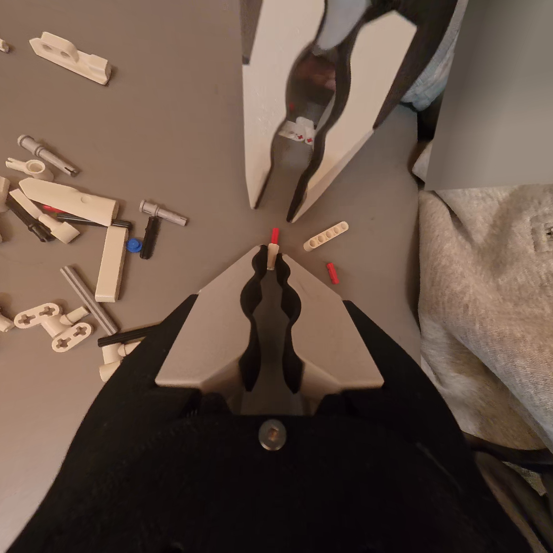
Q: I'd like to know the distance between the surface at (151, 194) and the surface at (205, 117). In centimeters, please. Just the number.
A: 7.0
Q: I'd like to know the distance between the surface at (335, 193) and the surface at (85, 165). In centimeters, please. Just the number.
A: 16.3
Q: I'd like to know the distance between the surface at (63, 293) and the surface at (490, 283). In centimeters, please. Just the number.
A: 25.3
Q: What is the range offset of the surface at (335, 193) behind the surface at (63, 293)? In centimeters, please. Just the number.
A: 7.6
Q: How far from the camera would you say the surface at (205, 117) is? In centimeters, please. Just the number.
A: 15.9
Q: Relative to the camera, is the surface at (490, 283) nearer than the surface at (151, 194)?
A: Nope
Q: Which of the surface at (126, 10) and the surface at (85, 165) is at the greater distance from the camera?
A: surface at (126, 10)
